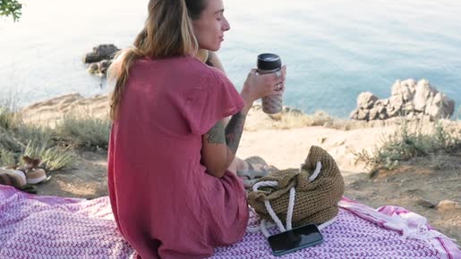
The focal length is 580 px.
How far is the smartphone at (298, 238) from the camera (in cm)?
277.7
